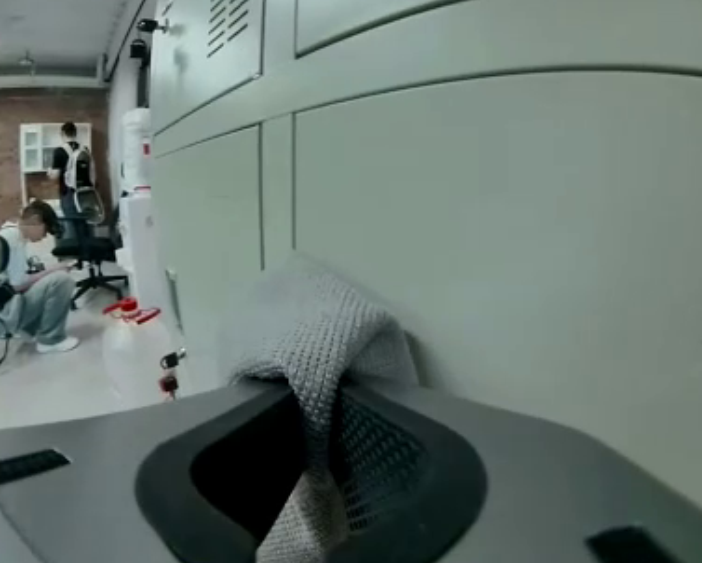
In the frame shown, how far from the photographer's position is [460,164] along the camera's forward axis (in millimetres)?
90

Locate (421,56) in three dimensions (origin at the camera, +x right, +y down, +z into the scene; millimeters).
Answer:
(29, -82, 84)

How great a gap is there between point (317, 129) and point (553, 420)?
0.160 metres

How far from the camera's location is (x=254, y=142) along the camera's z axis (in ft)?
0.509

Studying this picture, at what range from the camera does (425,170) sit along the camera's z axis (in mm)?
98

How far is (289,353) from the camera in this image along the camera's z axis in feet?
0.330

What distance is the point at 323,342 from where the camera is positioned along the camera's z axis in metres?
0.105

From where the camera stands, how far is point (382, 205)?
4.49 inches

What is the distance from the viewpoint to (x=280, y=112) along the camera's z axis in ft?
0.444

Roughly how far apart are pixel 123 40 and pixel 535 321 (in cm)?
525.4

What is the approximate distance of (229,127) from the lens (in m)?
0.168

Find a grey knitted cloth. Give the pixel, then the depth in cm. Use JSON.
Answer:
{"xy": [321, 330], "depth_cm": 10.8}

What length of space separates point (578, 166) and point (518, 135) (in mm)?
21

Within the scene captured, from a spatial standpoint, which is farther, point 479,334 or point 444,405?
point 479,334

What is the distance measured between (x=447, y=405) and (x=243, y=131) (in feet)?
0.607

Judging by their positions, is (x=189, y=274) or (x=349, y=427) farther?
(x=189, y=274)

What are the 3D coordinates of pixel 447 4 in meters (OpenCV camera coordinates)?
(0.039, -0.098, 0.071)
